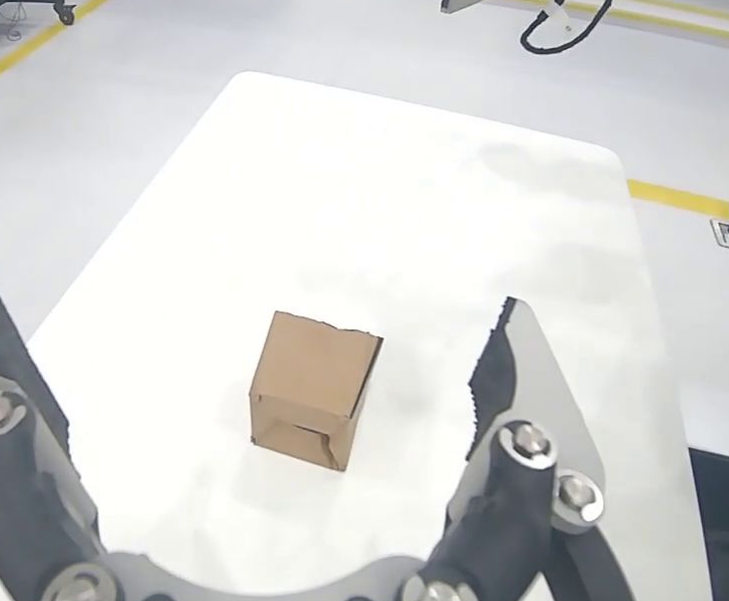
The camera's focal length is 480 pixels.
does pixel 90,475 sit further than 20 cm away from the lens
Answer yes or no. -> Yes.
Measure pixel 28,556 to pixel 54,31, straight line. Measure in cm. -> ~281.0 cm.
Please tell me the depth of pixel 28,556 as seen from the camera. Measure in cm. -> ~5.9 cm.
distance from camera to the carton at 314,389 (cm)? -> ~33.1 cm.
